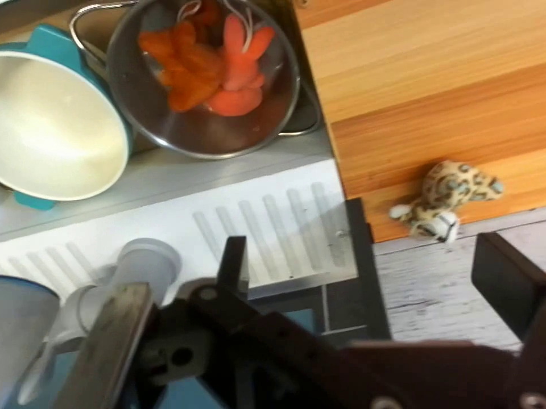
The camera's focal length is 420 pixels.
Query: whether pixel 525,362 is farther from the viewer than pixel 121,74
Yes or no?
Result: no
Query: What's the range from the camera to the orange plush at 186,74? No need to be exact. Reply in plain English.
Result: Estimated at 30 centimeters.
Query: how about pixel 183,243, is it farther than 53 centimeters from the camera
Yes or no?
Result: no
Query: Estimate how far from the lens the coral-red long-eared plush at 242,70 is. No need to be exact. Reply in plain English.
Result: It's 31 centimeters away.
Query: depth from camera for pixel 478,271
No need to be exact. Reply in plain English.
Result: Roughly 16 centimeters.
